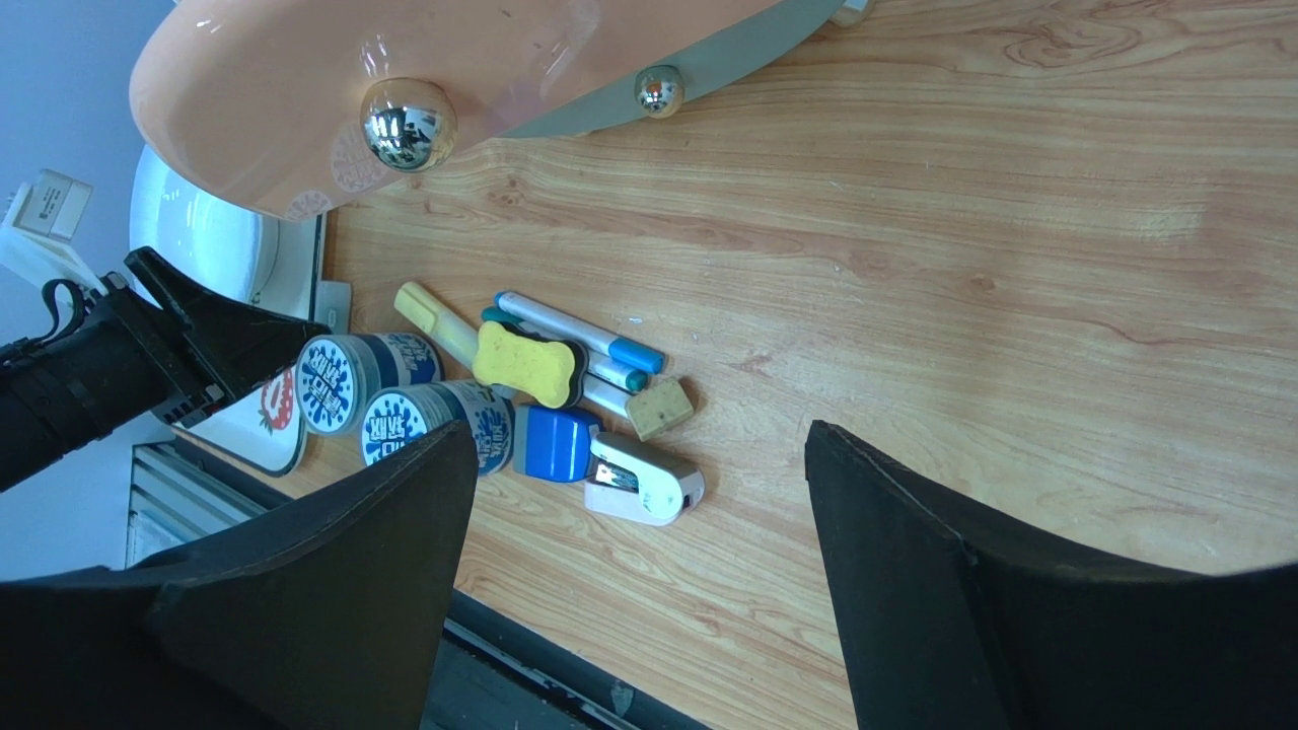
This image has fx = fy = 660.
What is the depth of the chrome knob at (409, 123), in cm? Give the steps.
Actual span ≈ 2.2 cm
Edge pixels: (409, 78), (409, 172)
Apparent span = 172 - 78 = 94 px
Depth = focal length × actual span / apparent span = 660 × 2.2 / 94 = 15.4 cm
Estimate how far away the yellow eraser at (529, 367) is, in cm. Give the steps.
Actual span ≈ 3.1 cm
Edge pixels: (522, 392), (537, 339)
Apparent span = √((537 - 522)² + (392 - 339)²) = 55 px
Depth = focal length × actual span / apparent span = 660 × 3.1 / 55 = 37.2 cm
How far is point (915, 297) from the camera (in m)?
0.296
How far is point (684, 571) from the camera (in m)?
0.363
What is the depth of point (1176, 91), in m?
0.246
